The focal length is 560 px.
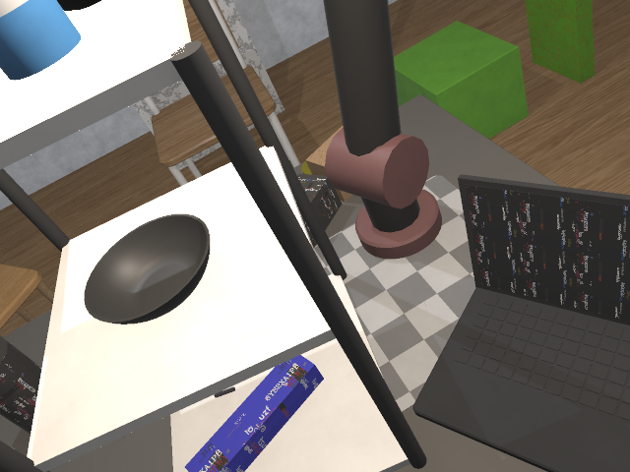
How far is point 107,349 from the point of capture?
0.570 metres

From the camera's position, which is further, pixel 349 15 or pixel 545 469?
pixel 349 15

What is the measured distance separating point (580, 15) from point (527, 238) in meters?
1.596

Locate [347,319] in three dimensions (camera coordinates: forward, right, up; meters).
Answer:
(0.471, 0.028, -0.070)

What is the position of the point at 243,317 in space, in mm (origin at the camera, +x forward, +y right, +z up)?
(531, -68, -77)

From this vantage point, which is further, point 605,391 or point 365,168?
point 365,168

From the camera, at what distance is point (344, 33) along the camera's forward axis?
71.4cm

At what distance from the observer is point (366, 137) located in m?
0.783

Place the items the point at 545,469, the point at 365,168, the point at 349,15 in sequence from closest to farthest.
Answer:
1. the point at 545,469
2. the point at 349,15
3. the point at 365,168

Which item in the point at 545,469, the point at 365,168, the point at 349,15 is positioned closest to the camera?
the point at 545,469

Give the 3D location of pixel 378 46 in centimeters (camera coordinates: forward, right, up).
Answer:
(72.2, 8.2, 24.4)

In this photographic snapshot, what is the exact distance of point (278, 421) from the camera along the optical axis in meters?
0.732

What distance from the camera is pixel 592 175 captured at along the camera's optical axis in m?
1.762

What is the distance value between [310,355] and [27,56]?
1.810ft

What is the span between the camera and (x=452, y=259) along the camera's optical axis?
85.4cm

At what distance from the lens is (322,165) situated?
1.002 m

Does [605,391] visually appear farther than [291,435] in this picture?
No

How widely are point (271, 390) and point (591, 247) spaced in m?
0.430

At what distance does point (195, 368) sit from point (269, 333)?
2.93 inches

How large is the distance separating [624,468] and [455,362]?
8.45 inches

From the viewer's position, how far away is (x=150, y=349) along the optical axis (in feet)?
1.795

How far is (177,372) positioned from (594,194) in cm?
45.5

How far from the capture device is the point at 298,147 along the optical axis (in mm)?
2497
